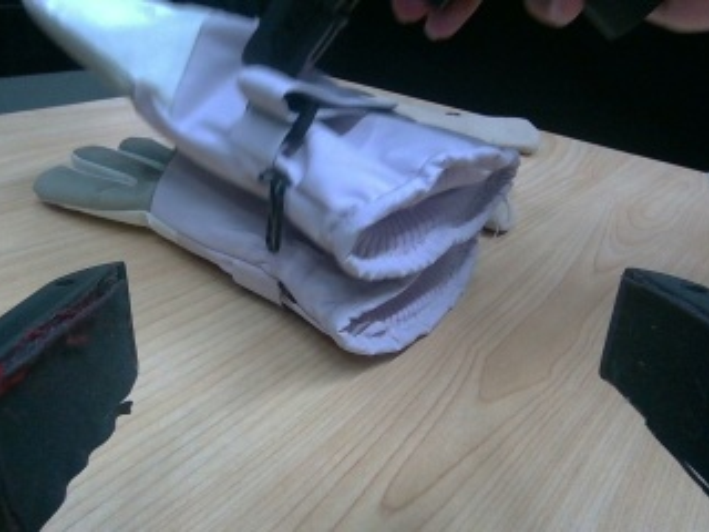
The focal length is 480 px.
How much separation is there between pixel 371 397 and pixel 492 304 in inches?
3.44

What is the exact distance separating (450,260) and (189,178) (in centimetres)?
13.1

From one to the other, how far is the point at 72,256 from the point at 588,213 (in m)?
0.315

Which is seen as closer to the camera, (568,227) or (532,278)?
(532,278)

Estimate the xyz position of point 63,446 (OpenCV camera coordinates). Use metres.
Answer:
(-0.040, 0.025, 0.064)

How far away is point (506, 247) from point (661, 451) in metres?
0.136

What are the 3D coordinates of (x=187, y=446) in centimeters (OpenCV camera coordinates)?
(-5.3, 5.7, 14.9)

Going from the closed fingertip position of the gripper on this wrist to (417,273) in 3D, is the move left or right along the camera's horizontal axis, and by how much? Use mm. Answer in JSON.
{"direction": "right", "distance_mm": 23}

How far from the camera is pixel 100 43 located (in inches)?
7.76

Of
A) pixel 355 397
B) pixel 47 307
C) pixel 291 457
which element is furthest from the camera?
pixel 355 397

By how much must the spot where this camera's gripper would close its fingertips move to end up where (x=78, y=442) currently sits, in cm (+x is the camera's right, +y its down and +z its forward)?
(-4.2, 1.8, -4.7)

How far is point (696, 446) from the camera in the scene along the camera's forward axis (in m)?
0.075

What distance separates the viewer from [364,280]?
18.2 centimetres

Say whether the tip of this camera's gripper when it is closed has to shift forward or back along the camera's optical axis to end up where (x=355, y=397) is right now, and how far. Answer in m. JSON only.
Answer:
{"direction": "forward", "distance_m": 0.060}

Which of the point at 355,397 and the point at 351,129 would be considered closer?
the point at 355,397

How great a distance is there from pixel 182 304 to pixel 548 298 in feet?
0.570

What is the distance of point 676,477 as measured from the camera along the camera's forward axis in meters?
0.160

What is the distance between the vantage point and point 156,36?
199mm

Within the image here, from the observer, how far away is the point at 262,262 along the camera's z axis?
20.2cm

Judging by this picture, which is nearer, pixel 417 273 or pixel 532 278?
pixel 417 273

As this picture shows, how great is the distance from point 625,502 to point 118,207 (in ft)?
0.827

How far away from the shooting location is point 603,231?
309 millimetres

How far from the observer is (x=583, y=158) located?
1.406 ft

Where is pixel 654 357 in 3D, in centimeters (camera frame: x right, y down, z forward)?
(4.9, 1.5, 8.2)

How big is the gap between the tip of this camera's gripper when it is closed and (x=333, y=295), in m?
0.069

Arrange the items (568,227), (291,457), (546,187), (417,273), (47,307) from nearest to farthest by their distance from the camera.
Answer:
(47,307) < (291,457) < (417,273) < (568,227) < (546,187)

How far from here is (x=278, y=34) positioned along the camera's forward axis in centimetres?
18.8
